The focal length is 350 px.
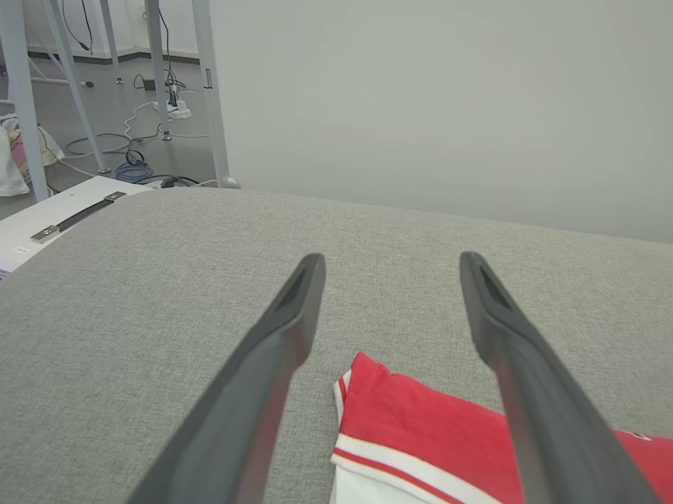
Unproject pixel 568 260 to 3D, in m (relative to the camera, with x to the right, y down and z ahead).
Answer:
(0.273, 0.011, 0.371)

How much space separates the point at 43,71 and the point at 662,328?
3212mm

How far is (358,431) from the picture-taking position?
8.43 inches

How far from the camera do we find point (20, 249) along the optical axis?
664 millimetres

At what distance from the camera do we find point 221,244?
0.372m

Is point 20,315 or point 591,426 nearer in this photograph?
point 591,426

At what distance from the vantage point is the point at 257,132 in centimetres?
68.4

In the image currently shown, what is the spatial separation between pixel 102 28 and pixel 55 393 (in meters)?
2.964

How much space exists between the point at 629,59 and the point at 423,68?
330mm

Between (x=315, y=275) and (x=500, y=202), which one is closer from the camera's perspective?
(x=315, y=275)

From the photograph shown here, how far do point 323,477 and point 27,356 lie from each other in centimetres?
23.0

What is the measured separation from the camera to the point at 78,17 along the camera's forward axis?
231.2 centimetres

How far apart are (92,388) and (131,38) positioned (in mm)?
3122

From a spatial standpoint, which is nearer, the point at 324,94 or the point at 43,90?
the point at 324,94

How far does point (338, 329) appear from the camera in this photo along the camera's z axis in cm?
28.2

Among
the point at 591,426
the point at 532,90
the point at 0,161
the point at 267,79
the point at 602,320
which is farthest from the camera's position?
the point at 0,161

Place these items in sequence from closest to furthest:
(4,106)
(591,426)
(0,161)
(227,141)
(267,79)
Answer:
(591,426), (267,79), (227,141), (0,161), (4,106)

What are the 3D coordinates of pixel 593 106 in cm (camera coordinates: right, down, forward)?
(44.0, -25.2, 52.1)

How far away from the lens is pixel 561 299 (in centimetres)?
31.5

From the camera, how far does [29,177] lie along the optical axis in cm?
114.6

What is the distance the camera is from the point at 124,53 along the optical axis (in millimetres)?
2556

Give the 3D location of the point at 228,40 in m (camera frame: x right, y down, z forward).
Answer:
(-0.184, -0.361, 0.588)

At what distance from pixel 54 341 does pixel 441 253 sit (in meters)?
0.346
